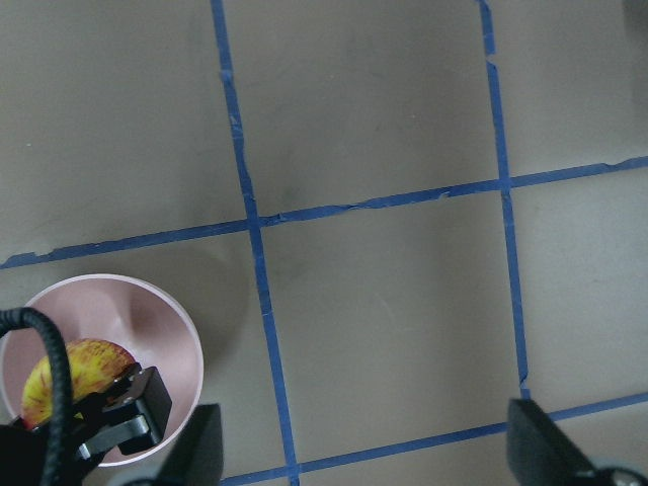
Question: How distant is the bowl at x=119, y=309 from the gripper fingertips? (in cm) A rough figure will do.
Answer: about 32 cm

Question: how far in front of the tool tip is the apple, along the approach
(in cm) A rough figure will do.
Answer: about 16 cm

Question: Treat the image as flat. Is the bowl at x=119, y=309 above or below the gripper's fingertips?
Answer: above

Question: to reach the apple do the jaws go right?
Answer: no

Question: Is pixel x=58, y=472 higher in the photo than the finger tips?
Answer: no

